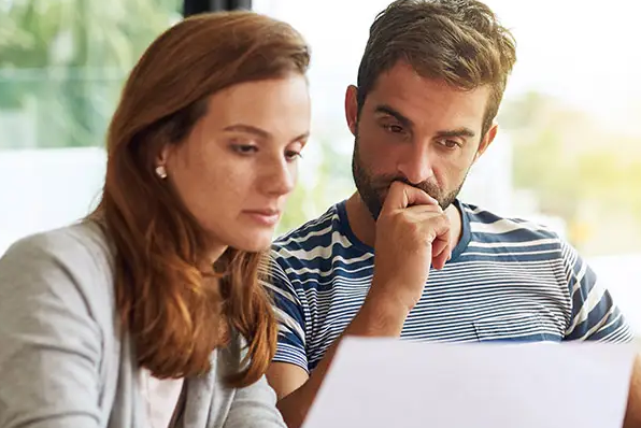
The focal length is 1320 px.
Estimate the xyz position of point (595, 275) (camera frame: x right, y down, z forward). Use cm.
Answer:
(44, 10, 207)

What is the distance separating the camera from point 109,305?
1.32 meters

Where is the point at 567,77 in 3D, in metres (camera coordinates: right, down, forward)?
(0.54, -0.30, 2.84)

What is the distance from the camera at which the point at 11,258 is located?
1.30 m

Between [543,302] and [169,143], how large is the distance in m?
0.82

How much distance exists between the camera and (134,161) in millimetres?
1408

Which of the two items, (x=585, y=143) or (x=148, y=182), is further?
(x=585, y=143)

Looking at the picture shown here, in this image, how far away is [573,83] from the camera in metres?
2.83

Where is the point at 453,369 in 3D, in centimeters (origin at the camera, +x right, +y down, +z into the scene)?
(11, 13, 108)

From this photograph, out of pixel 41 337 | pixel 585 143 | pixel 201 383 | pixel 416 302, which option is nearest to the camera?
pixel 41 337

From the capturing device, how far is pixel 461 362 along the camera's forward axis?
42.5 inches

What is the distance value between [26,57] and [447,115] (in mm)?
4211

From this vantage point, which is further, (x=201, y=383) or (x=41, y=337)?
(x=201, y=383)

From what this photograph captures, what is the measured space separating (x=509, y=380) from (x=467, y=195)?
211cm

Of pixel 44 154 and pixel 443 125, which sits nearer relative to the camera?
pixel 443 125

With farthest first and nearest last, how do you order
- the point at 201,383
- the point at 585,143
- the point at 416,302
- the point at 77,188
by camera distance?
the point at 77,188 → the point at 585,143 → the point at 416,302 → the point at 201,383

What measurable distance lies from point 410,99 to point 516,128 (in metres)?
1.17

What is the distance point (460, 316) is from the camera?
6.39ft

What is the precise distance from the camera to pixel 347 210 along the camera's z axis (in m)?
2.00

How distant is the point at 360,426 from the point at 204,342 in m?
0.34

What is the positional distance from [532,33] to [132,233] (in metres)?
1.75

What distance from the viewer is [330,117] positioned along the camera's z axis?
12.1ft

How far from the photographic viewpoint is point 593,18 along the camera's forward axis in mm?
2759
